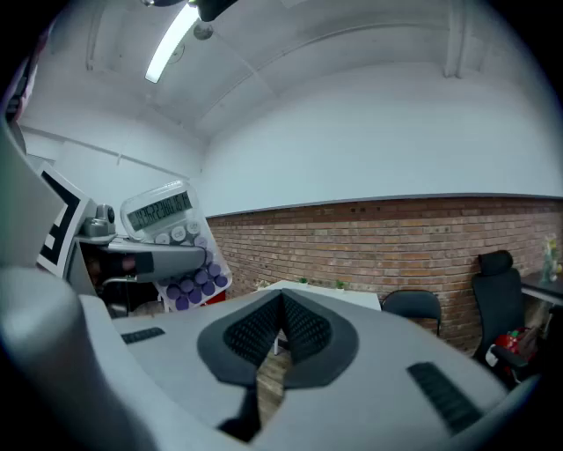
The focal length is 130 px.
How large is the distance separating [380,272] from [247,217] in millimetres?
1399

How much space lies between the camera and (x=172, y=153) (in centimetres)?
172.9

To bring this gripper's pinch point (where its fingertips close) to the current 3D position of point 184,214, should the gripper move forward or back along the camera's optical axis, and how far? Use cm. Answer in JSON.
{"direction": "forward", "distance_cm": 2.1}

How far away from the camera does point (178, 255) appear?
11.1 cm

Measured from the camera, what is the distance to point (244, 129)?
63.97 inches

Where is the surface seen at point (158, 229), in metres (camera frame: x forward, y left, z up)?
(0.110, 0.130, -0.007)

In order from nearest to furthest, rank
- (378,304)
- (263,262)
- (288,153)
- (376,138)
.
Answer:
(378,304) < (376,138) < (288,153) < (263,262)

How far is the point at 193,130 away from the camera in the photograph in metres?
1.961

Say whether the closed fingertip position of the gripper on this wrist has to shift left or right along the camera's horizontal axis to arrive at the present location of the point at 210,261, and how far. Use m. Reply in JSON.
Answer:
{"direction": "left", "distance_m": 0.078}

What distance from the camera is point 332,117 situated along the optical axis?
3.153 feet

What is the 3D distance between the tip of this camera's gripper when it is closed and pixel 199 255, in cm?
8.9

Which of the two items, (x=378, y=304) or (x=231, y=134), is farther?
(x=231, y=134)

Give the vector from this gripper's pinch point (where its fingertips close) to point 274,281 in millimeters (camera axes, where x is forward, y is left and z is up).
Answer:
(1111, 62, -510)

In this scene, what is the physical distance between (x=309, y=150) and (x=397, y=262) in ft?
3.630

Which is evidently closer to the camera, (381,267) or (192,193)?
(192,193)

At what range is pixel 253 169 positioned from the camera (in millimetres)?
1378

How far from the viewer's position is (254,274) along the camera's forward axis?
135.7 centimetres

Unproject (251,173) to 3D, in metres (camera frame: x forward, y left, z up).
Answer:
(1.392, 0.340, 0.541)

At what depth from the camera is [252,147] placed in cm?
145.9

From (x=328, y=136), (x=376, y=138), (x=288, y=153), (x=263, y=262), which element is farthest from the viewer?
(x=263, y=262)

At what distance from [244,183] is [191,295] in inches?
56.54

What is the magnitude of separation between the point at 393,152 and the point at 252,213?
141.9 centimetres

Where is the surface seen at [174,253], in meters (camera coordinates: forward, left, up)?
(0.108, 0.106, -0.030)

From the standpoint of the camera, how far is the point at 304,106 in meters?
1.132

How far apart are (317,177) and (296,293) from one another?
101.2 cm

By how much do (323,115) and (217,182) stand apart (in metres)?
1.567

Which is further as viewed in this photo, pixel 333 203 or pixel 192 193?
pixel 333 203
